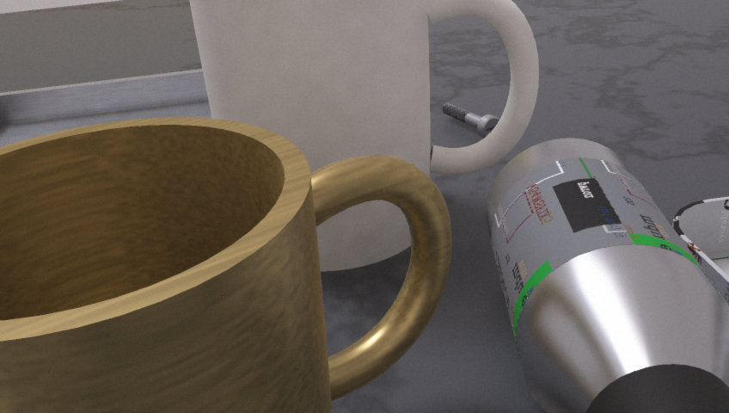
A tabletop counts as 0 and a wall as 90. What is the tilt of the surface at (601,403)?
~59°.
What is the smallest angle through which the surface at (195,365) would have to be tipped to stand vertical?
~1°.
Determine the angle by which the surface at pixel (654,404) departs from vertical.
~69°.
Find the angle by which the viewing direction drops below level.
~28°.
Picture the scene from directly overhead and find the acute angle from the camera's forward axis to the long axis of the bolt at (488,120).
~27°.
